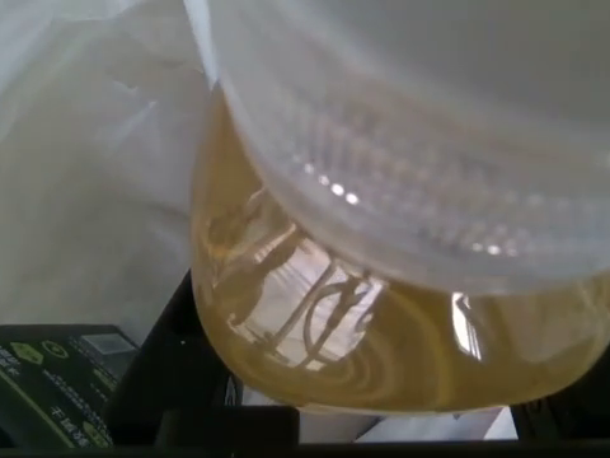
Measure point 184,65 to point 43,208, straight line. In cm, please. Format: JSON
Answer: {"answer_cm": 8.7}
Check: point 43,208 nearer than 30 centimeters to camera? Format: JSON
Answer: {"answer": true}
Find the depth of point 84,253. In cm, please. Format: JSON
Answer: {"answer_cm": 18.1}
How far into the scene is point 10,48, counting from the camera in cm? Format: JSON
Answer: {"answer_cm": 16.7}
